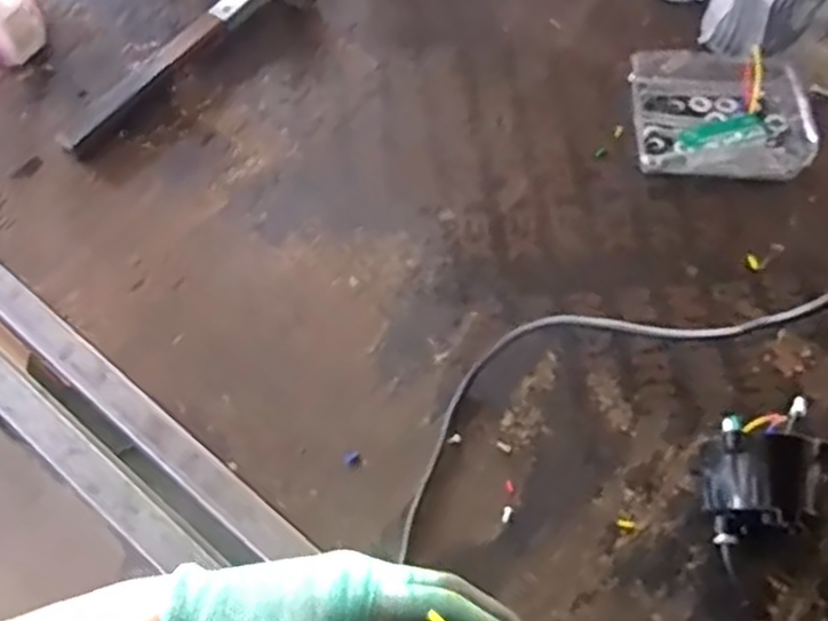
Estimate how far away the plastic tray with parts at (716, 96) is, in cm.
85.8
